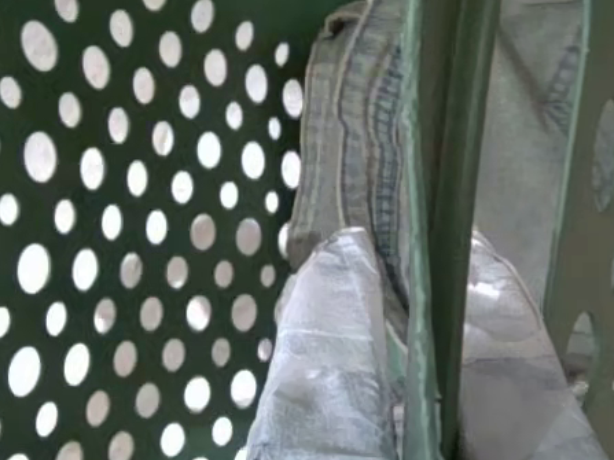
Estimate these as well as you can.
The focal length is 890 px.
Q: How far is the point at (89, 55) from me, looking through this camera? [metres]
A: The point at (89, 55) lies at roughly 0.274 m from the camera.
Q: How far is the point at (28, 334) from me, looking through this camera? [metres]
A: The point at (28, 334) lies at roughly 0.255 m from the camera.
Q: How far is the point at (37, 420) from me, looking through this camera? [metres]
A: The point at (37, 420) lies at roughly 0.257 m from the camera.
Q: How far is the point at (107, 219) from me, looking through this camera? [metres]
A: The point at (107, 219) lies at roughly 0.282 m from the camera.
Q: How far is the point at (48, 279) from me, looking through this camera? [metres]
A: The point at (48, 279) lies at roughly 0.261 m from the camera.
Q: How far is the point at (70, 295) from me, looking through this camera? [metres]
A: The point at (70, 295) lies at roughly 0.268 m from the camera.
